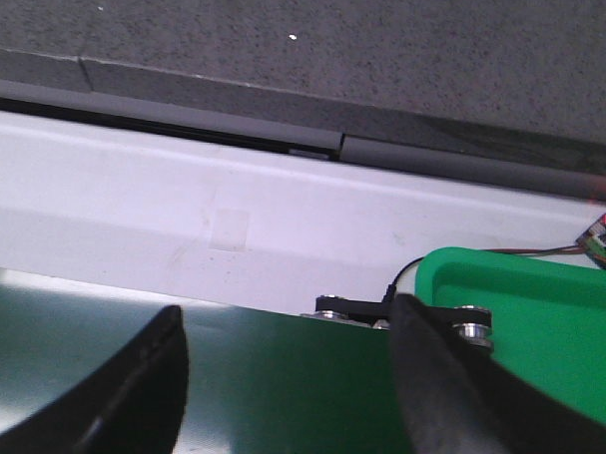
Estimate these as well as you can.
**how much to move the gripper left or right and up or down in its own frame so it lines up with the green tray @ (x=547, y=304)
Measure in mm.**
right 214, down 152

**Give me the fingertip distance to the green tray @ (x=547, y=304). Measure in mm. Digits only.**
369

